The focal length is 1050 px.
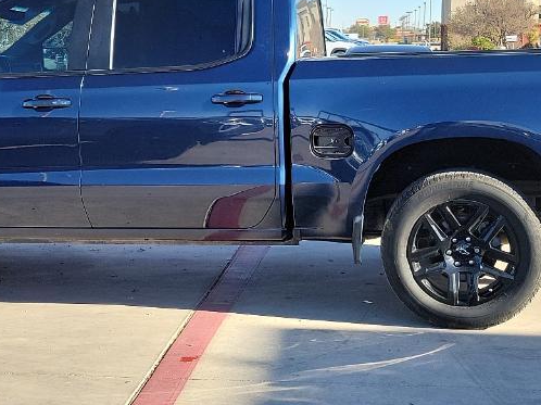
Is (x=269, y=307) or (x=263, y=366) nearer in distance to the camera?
(x=263, y=366)

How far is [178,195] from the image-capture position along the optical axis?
5798 mm

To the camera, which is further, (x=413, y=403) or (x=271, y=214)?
(x=271, y=214)

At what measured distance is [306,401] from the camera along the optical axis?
15.2 feet

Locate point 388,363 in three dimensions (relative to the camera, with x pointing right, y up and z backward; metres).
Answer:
(0.57, -0.78, -5.19)

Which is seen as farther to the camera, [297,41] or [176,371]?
[297,41]

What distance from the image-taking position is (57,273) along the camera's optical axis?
23.9ft

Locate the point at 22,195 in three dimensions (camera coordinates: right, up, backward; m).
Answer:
(-1.41, 0.04, -5.92)

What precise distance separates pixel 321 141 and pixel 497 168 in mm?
1079

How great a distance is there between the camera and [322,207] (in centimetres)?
577

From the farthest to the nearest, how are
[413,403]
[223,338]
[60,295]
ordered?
1. [60,295]
2. [223,338]
3. [413,403]

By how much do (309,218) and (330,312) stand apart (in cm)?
67

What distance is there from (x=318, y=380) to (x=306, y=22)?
2.39 m

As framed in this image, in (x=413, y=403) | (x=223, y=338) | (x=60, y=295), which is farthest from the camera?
(x=60, y=295)

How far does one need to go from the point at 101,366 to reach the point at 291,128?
1624 millimetres

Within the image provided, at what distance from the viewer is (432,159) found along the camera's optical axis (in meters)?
6.01

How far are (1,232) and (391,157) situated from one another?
7.46 feet

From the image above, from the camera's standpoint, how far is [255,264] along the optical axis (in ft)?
24.7

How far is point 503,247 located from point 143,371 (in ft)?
7.61

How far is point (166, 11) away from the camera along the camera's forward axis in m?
5.97

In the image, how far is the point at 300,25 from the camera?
6068mm

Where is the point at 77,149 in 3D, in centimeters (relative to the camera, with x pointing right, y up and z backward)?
(-108, 30, -584)

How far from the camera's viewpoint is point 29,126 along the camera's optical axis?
5859mm
